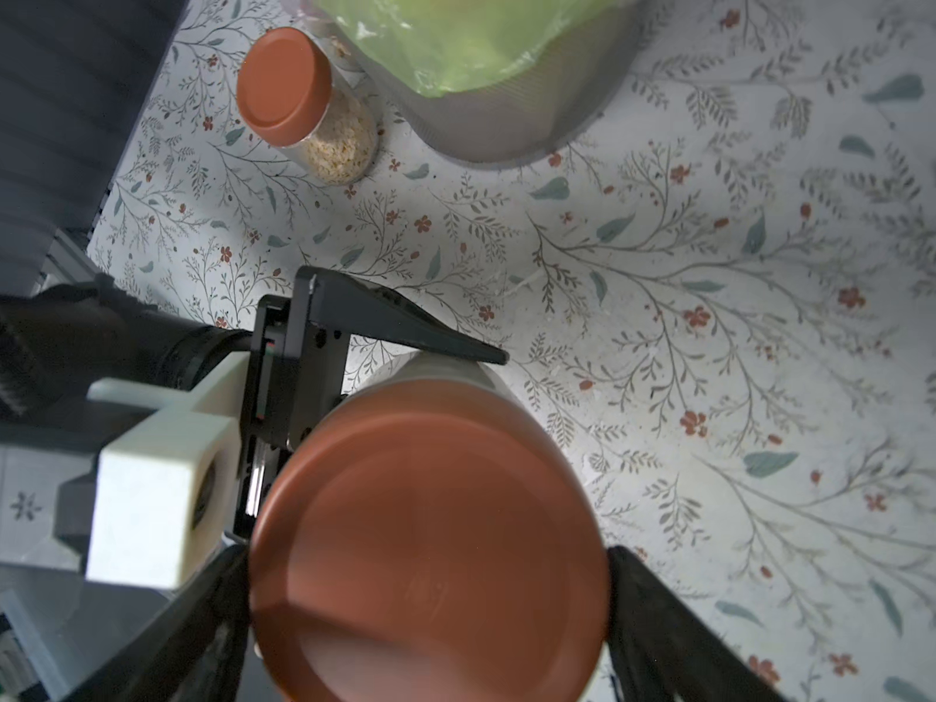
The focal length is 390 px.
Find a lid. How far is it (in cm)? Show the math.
Position in the image: (286, 69)
Endpoints: (246, 123), (320, 50)
Apparent span = sqrt((320 - 246)^2 + (123 - 50)^2) = 104 px
Physical span: about 8.2 cm
Distance from the camera = focal length * physical span / apparent span = 390 * 8.2 / 104 = 30.7 cm
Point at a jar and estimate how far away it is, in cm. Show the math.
Position in the image: (302, 108)
Endpoints: (272, 145), (341, 76)
Apparent span = sqrt((341 - 272)^2 + (145 - 76)^2) = 98 px
Physical span: about 8.1 cm
Distance from the camera = focal length * physical span / apparent span = 390 * 8.1 / 98 = 32.2 cm
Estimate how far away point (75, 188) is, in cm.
57.7
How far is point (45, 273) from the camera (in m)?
0.603
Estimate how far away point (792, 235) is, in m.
0.285
